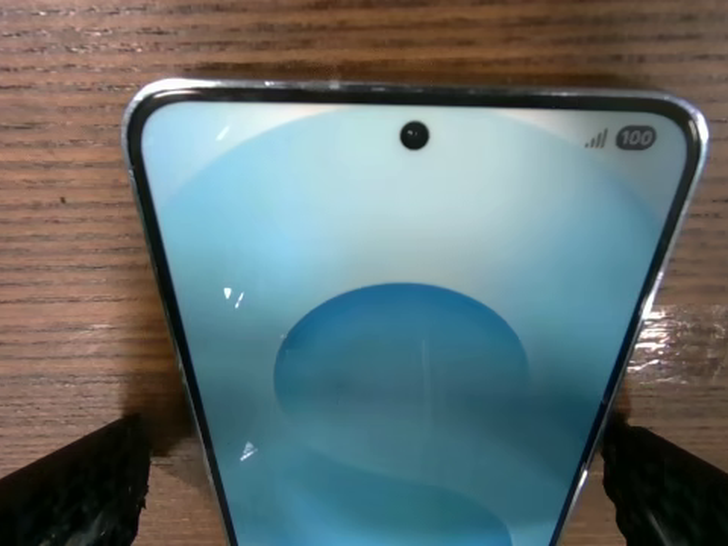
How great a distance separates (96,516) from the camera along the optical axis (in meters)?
0.082

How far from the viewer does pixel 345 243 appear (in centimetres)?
6.8

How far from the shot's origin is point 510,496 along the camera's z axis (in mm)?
94

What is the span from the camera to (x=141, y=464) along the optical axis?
9.5 cm

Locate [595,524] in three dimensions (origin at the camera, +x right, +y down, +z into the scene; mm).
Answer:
(55, 60, 114)

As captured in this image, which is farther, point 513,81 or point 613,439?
point 613,439

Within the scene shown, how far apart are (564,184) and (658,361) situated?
48 millimetres

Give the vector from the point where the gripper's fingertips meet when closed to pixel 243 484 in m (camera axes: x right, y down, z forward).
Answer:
(-0.027, 0.007, 0.000)

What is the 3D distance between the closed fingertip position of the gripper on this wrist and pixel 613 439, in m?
0.046

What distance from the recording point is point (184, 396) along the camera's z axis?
0.309ft

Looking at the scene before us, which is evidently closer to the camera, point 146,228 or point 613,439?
point 146,228

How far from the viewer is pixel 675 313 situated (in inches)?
3.25

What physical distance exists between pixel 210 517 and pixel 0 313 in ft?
0.207

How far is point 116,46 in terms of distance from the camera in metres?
0.064

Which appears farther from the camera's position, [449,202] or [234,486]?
[234,486]

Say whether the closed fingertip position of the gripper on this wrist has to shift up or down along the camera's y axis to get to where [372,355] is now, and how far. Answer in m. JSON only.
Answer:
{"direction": "up", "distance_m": 0.021}

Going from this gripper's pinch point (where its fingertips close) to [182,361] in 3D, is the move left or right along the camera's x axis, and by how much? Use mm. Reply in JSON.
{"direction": "left", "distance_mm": 33}

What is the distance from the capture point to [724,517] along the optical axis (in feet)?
0.214

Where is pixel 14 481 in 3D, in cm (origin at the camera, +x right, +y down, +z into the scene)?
(-4.7, 2.8, 6.8)

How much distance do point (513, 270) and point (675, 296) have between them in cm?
3.4

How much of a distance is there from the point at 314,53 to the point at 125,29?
24 millimetres

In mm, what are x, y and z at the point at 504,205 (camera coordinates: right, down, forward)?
(18, -9, 64)

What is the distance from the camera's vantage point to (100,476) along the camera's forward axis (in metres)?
0.081

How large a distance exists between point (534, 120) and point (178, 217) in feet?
0.156

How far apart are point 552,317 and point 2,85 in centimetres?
8.3
